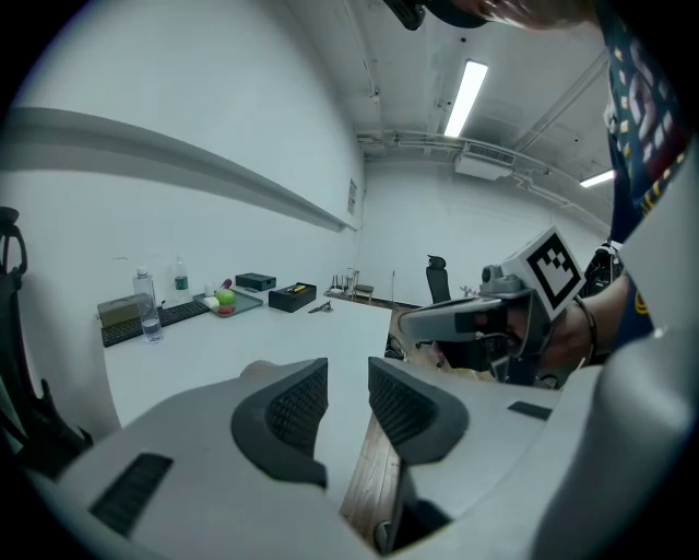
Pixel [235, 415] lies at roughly 4.4 centimetres from the camera.
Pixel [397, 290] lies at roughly 327.1 centimetres from the camera.
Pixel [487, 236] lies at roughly 263.9 centimetres from the camera.
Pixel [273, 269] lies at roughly 136.5 centimetres from the camera.
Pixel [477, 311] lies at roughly 12.0 centimetres from the camera.
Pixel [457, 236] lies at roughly 283.3 centimetres from the camera.
